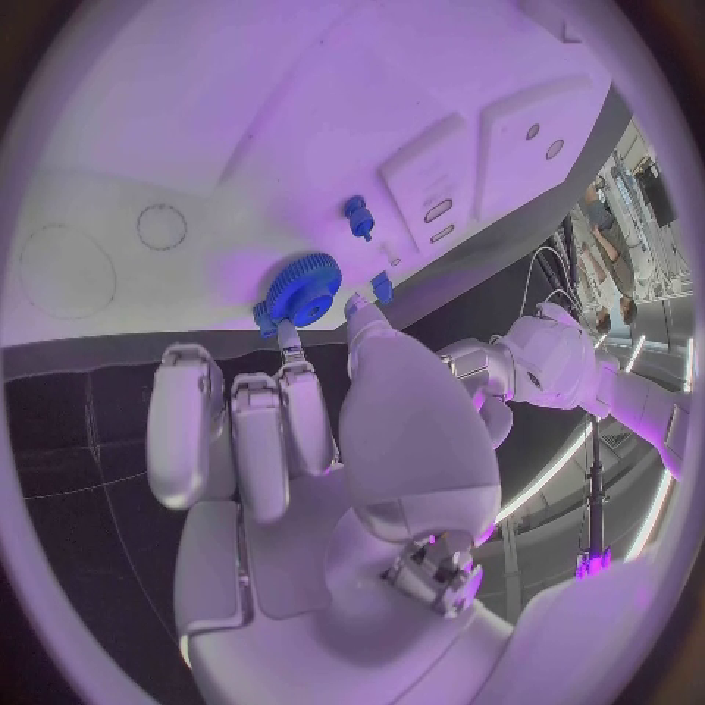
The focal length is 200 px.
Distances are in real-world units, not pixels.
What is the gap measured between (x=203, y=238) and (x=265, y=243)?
36mm

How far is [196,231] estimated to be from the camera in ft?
0.24

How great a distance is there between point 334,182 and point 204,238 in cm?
7.0

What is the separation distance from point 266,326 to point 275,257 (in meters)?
0.05

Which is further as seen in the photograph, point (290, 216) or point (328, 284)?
point (328, 284)

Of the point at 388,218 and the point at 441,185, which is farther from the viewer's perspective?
the point at 388,218

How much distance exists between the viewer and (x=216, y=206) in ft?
0.22

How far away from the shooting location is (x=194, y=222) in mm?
68

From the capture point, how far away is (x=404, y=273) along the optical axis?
0.23 meters

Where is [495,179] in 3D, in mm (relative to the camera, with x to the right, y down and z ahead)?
(115, -106, 104)

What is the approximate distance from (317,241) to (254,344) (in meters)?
0.16

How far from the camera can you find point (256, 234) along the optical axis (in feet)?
0.31

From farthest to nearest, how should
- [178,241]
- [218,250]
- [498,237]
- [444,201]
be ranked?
[498,237] > [444,201] > [218,250] > [178,241]

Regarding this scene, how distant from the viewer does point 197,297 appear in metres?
0.11

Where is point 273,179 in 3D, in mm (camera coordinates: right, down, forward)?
(-32, -62, 73)

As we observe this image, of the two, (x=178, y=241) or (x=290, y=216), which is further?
(x=290, y=216)

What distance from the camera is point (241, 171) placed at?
0.198ft

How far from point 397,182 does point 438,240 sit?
0.09m

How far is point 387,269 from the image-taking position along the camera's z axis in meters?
0.20

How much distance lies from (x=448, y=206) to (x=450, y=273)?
216mm

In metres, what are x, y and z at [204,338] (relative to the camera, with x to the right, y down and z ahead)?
(-0.138, -0.011, 0.165)

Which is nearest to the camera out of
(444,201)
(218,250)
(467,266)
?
(218,250)

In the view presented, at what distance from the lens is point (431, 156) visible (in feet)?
0.27
